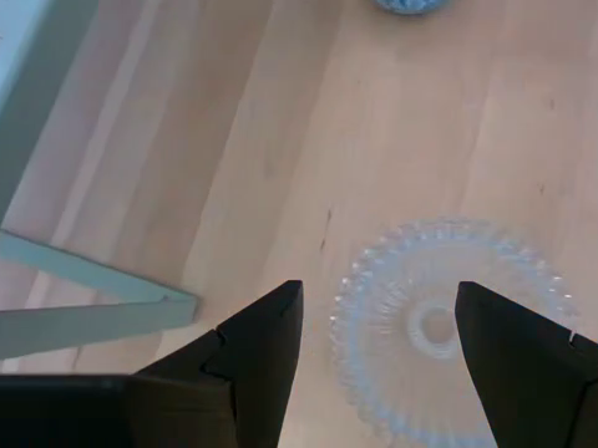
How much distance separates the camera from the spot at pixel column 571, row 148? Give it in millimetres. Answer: 189
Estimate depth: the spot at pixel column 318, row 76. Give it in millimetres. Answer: 235
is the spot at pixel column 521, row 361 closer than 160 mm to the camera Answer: Yes
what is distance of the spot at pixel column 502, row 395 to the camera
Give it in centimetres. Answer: 7.7
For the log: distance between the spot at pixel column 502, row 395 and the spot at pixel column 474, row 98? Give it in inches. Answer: 6.8
